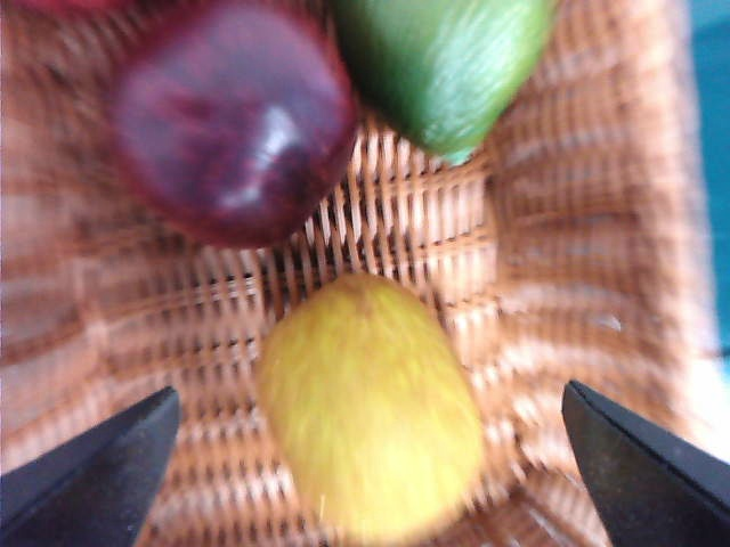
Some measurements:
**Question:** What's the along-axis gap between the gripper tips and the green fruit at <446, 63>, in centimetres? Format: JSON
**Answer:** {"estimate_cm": 2.6}

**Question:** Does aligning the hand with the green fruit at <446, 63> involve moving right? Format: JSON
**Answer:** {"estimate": true}

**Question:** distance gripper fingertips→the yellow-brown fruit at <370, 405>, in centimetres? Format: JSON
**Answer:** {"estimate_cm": 0.3}

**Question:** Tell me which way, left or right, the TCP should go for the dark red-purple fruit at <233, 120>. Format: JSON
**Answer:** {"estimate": "left"}

